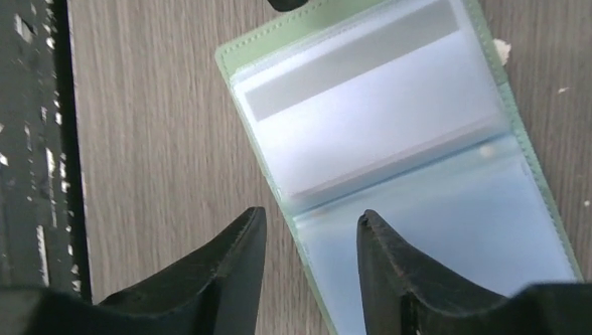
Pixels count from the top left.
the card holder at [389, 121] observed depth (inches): 7
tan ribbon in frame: No
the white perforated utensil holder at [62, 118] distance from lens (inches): Not found
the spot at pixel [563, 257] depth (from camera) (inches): 6
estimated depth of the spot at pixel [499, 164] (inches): 6
